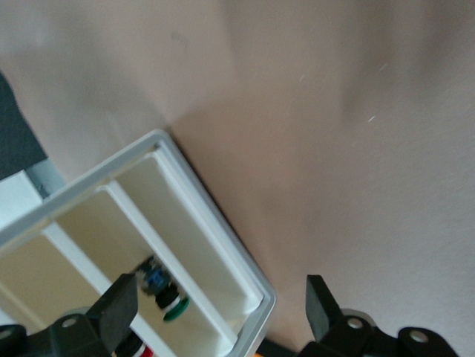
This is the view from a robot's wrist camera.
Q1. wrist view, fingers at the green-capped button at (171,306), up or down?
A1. Needs to go down.

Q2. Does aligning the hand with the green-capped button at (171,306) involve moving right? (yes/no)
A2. No.

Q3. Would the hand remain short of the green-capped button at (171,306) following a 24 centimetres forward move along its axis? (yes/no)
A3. No.

